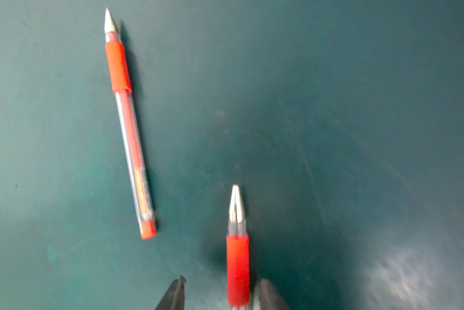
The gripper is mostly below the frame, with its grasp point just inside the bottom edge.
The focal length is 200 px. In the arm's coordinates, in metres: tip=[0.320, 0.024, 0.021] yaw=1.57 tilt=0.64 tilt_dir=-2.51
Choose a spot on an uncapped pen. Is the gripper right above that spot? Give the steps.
Uncapped pen: pixel (238, 270)
Where the gripper would land: (224, 286)
Error right in the picture: about 0.007 m
Error up in the picture: about 0.009 m
Picture right, in the arm's axes = (cos(yaw), sin(yaw)) = (cos(1.57), sin(1.57)) = (0.001, 1.000)
Picture up, in the arm's axes = (-sin(yaw), cos(yaw)) = (-1.000, 0.001)
Move = error right * picture right + error up * picture up = 0.007 * (0.001, 1.000) + 0.009 * (-1.000, 0.001) = (-0.009, 0.007) m
Target = tip + move = (0.320, 0.024) + (-0.009, 0.007) = (0.311, 0.031) m
Distance to move = sqrt((-0.009)^2 + 0.007^2) = 0.011 m
Lined up (within 0.02 m)? 0.011 < 0.02, so yes
